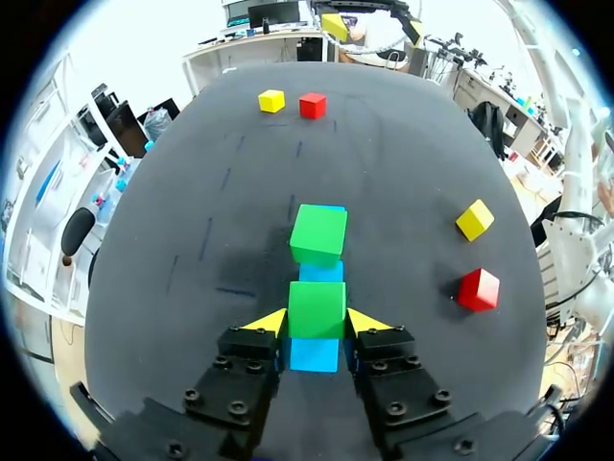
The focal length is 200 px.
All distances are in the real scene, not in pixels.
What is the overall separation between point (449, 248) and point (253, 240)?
0.654 feet

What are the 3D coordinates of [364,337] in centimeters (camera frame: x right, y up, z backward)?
(2.0, -4.3, -7.6)

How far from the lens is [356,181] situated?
216mm

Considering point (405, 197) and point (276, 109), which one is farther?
point (276, 109)

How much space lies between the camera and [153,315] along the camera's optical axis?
143 millimetres

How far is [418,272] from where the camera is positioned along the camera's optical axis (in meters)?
0.169

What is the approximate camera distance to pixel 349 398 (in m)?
0.121

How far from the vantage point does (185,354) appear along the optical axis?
0.131 m

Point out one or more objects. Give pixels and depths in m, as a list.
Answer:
- blue cubes (315, 353): 0.113 m
- green cube (317, 308): 0.096 m

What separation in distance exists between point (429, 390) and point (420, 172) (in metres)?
0.246

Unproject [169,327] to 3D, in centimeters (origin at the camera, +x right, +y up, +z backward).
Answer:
(-14.1, -8.8, -14.1)

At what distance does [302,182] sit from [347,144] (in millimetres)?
90

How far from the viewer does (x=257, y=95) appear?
323mm

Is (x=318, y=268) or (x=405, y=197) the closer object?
(x=318, y=268)

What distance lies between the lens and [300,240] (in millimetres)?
118

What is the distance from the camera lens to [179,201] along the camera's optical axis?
0.672 ft

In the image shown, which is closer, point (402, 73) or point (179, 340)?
point (179, 340)

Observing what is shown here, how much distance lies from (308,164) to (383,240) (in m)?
0.121
